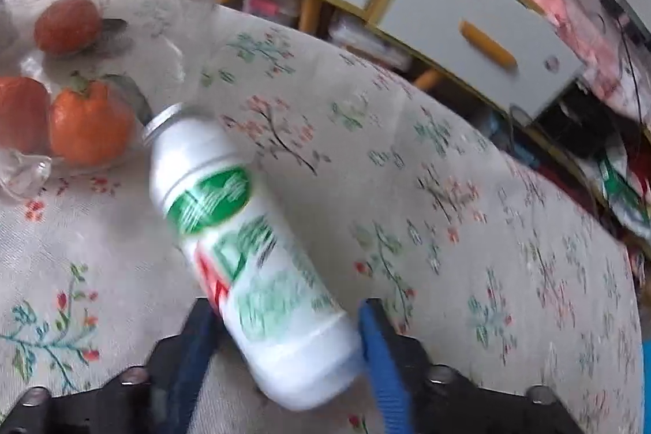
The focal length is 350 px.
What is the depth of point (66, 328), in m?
0.10
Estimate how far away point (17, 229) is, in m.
0.11
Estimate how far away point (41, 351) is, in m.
0.10
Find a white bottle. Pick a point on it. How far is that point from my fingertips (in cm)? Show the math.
Where the fingertips would meet: at (291, 306), depth ~ 13.1 cm
White bottle: at (253, 258), depth ~ 10.6 cm
Ahead = object depth - fingertip depth = 10.6 - 13.1 = -2.5 cm
Right of the fingertips ~ -1.1 cm
Down from the fingertips ~ -2.1 cm
Distance = sqrt(ahead**2 + right**2 + down**2) = sqrt((-2.5)**2 + (-1.1)**2 + (-2.1)**2) = 3.4 cm
